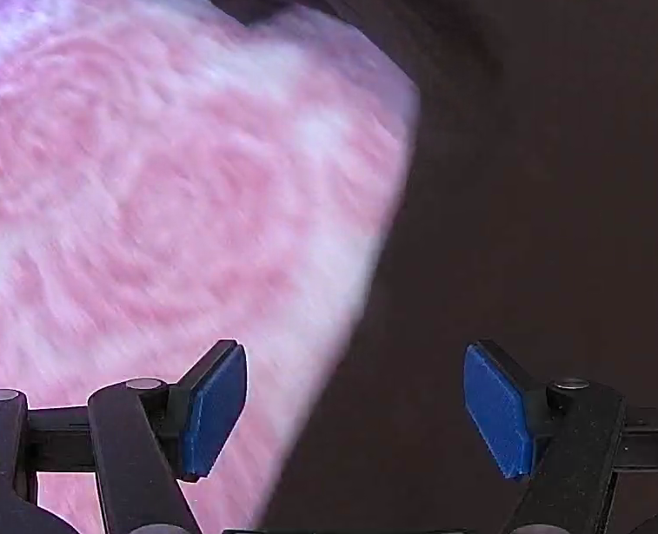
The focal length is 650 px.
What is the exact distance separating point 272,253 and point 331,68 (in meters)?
0.098

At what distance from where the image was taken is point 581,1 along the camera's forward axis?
30.4 cm

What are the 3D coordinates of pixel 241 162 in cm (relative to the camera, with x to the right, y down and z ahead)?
(-4.0, -4.7, 28.9)

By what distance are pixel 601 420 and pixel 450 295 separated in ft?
0.590

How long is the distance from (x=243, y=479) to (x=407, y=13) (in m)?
0.225

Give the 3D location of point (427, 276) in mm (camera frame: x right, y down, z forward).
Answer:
(40, 4, 266)

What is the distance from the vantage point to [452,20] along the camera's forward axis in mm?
305

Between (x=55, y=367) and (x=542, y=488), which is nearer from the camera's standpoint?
(x=542, y=488)

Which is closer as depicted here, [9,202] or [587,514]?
[587,514]

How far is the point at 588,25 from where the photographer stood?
29.8 centimetres

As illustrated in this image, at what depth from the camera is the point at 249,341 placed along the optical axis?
263 mm

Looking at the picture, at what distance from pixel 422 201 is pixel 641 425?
20.0 cm

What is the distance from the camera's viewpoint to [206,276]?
27.3 cm

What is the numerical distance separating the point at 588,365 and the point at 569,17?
17.8 centimetres

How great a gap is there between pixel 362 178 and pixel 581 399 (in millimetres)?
205

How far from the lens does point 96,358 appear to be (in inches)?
10.36

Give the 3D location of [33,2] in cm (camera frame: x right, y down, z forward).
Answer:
(-17.3, -14.8, 32.6)

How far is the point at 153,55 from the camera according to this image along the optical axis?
0.311 m

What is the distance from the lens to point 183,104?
0.986 ft

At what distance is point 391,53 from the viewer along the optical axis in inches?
11.43

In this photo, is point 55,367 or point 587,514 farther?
point 55,367
